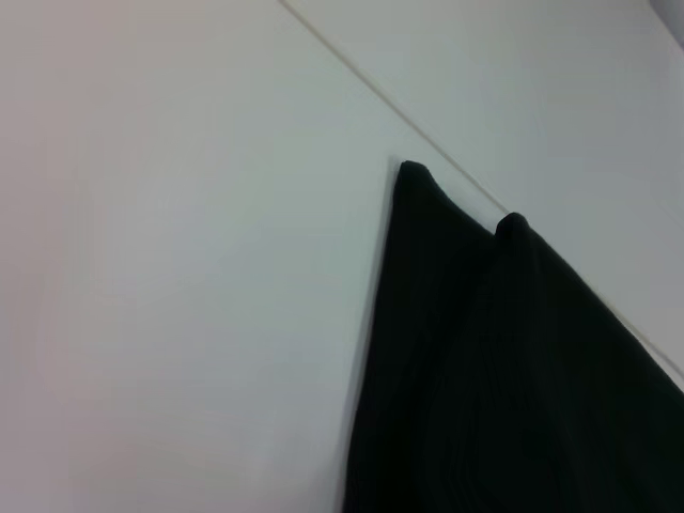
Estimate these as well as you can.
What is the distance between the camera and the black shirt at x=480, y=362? About 24.9 cm from the camera.
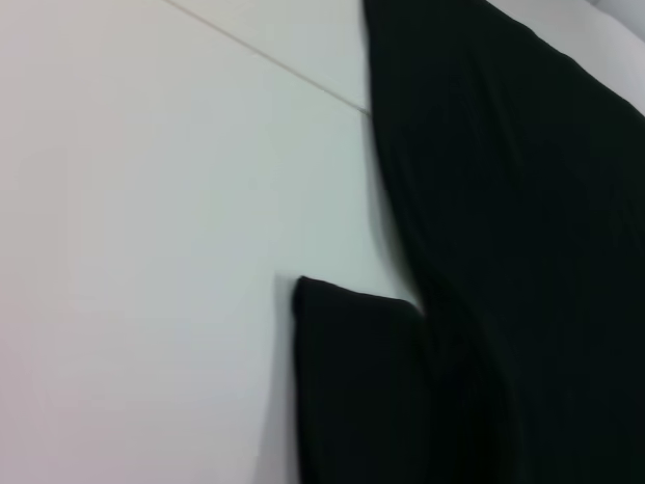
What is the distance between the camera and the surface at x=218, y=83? About 32.4 cm from the camera.
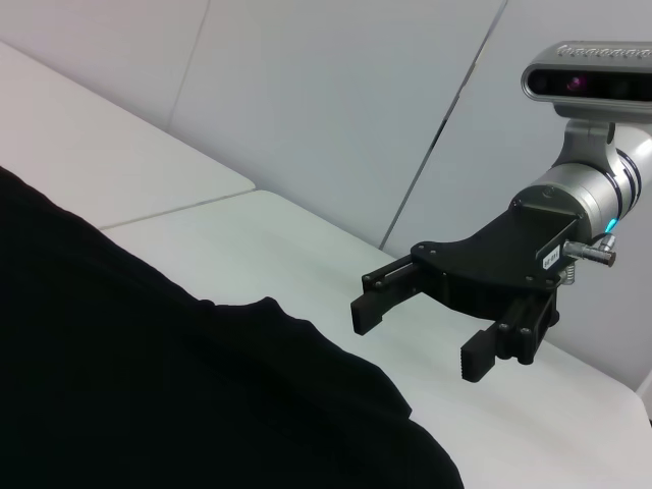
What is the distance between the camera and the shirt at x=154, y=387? About 40.9 cm from the camera.
